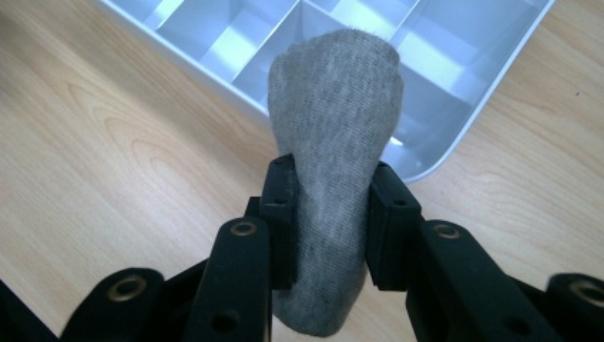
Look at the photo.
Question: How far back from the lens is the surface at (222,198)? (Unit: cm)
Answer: Close to 23.3 cm.

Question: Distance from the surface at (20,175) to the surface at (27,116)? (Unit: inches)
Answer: Somewhere around 1.9 in.

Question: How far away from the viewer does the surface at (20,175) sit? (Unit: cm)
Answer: I'd estimate 24.2 cm.

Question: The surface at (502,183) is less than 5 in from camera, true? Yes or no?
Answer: No

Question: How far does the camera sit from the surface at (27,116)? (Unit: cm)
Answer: Roughly 25.0 cm from the viewpoint.

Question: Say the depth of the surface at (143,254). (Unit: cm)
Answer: Maybe 22.8 cm.

